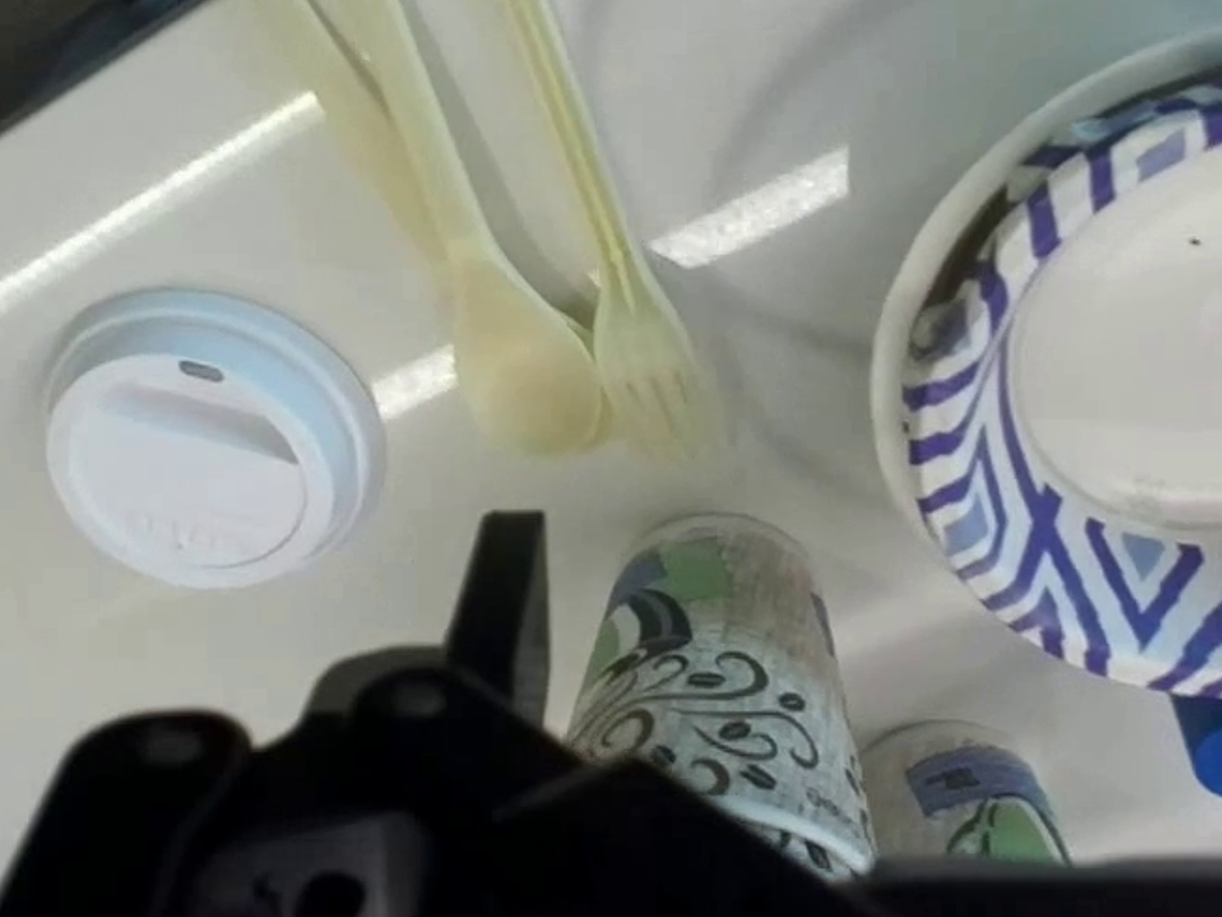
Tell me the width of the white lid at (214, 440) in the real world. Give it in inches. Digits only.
3.4
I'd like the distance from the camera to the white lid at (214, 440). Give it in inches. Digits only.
14.1
